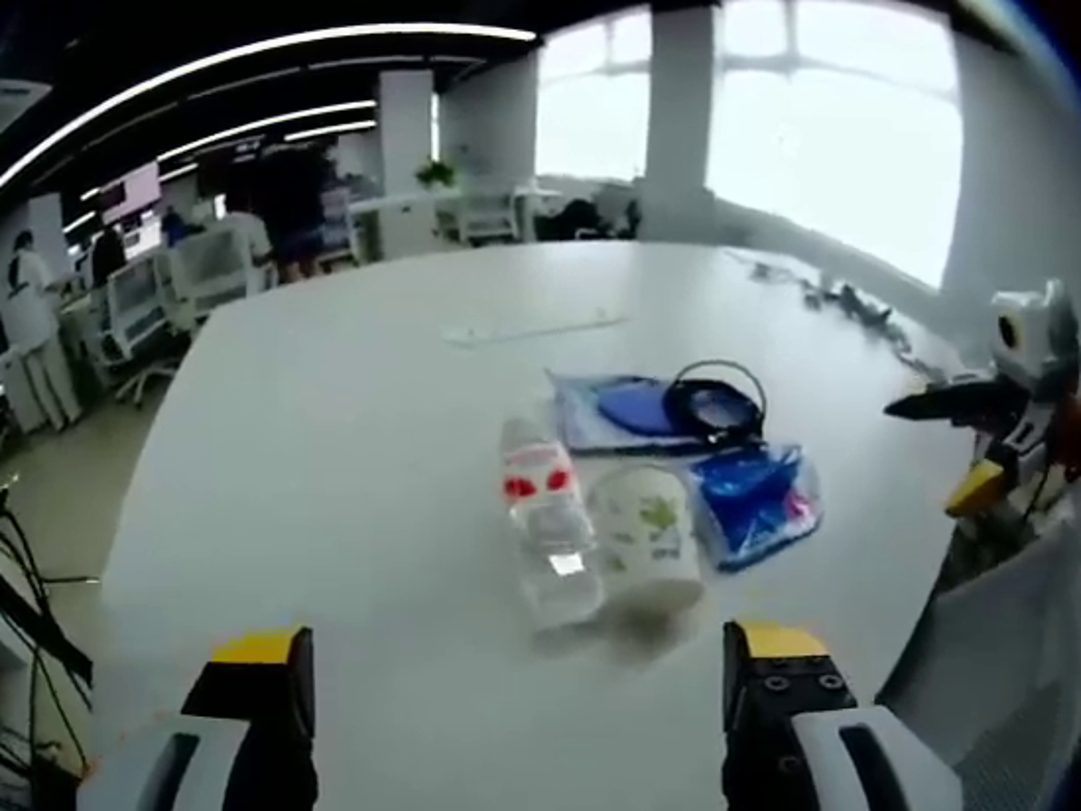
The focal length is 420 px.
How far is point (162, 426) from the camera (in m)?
0.41
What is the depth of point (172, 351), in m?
2.18
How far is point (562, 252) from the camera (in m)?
1.00
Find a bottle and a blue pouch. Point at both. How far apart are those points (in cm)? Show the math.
Bottle: at (564, 587), depth ≈ 23.2 cm
Blue pouch: at (755, 495), depth ≈ 29.6 cm
Difference in the image plane ≈ 17.4 cm
Depth difference = 29.6 - 23.2 = 6.4 cm
Total distance = sqrt(difference in the image plane^2 + depth difference^2) = sqrt(17.4^2 + 6.4^2) = 18.5 cm
